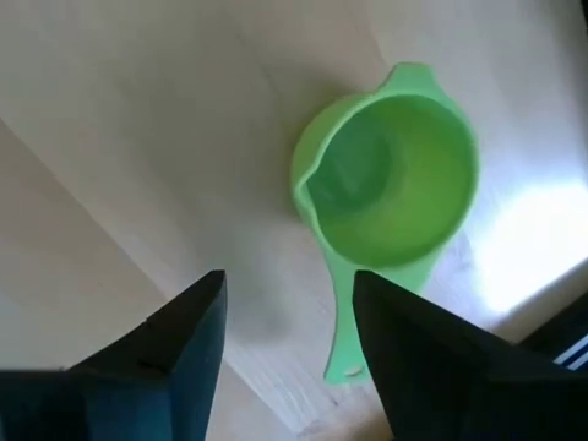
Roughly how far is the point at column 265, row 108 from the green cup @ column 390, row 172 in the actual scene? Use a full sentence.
Taking depth into account, the point at column 265, row 108 and the green cup @ column 390, row 172 are 58 mm apart.
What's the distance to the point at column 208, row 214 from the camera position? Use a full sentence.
Relative to the camera, the point at column 208, row 214 sits at a depth of 164 mm.
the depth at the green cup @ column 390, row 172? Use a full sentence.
The distance between the lens and the green cup @ column 390, row 172 is 169 mm.
